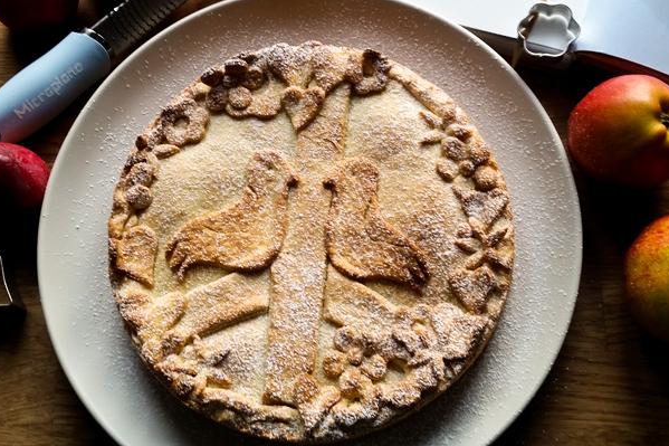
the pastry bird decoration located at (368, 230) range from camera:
62 cm
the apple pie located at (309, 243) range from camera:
63 cm
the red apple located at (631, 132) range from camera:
63 cm
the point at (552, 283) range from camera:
64 cm
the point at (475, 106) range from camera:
67 cm
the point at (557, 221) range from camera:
65 cm
